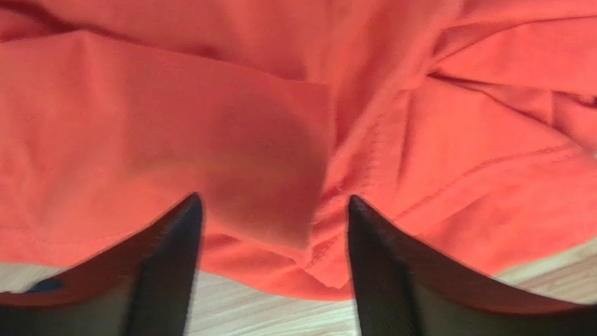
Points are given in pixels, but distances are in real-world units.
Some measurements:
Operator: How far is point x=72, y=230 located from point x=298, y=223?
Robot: 9.8 cm
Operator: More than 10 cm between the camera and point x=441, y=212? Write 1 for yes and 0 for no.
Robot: 1
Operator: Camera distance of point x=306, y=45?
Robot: 17.0 cm
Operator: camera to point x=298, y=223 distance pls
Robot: 17.0 cm
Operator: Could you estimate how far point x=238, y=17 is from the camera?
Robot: 16.4 cm
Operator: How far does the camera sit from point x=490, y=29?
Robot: 19.5 cm
